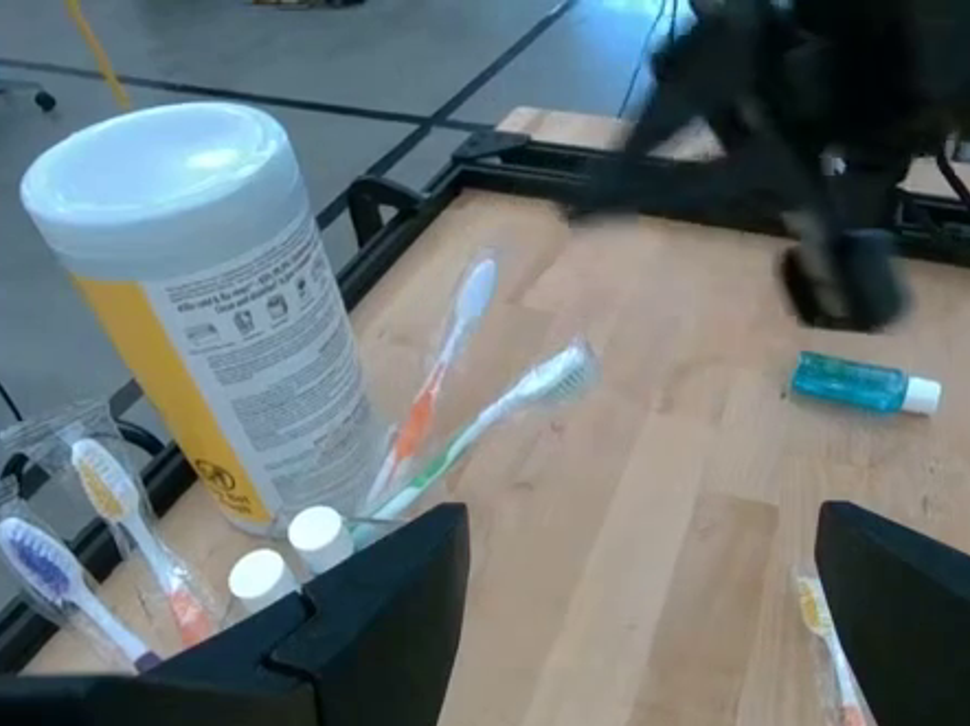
With the picture turned half a revolution, where would the white canister lie relative to the gripper, left or right? Answer: Right
Which side, left or right, should the arm veer to avoid clipping the white canister? Answer: Right
